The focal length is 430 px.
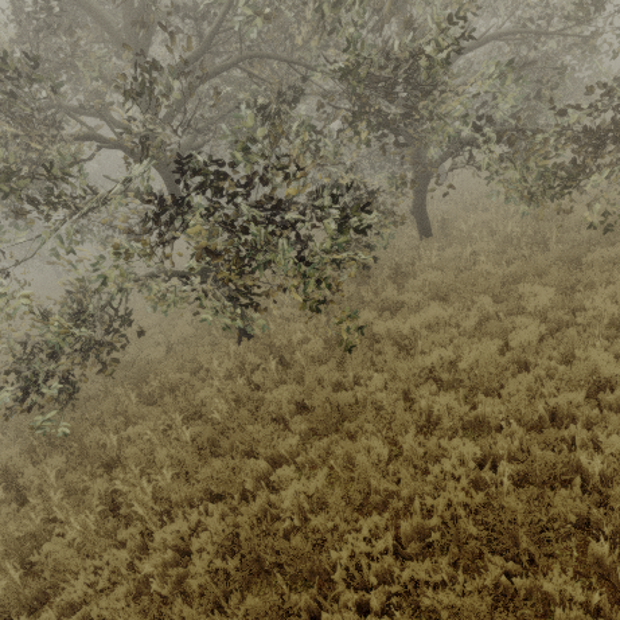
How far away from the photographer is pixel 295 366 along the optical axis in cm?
839

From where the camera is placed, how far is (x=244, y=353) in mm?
9478

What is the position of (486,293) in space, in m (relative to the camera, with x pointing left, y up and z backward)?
(-3.65, 0.30, -8.86)

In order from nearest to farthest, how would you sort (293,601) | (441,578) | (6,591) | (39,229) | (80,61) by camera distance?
1. (441,578)
2. (293,601)
3. (6,591)
4. (80,61)
5. (39,229)

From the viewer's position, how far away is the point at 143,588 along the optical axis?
198 inches

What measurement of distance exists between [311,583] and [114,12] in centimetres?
1344

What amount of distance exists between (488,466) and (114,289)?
7.63m

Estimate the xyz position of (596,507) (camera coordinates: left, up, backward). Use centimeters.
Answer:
(-270, -187, -386)

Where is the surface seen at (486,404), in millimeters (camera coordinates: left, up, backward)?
(-2439, -1317, -5806)

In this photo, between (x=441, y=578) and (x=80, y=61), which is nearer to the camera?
(x=441, y=578)

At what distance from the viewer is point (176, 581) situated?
494 centimetres

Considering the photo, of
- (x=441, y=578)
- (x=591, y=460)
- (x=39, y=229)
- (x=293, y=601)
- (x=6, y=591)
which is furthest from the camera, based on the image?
(x=39, y=229)

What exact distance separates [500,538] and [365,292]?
6770 mm

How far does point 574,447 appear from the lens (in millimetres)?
5108

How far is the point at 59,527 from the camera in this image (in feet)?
18.8

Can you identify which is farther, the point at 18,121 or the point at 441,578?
the point at 18,121

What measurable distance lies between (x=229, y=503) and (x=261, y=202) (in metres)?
3.97

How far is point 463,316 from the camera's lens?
28.2 feet

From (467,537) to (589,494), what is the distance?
4.68ft

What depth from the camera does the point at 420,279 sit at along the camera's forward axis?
10.1 meters

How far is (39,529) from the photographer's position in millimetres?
6134

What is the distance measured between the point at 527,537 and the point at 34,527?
6604mm

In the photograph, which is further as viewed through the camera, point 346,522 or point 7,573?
point 7,573
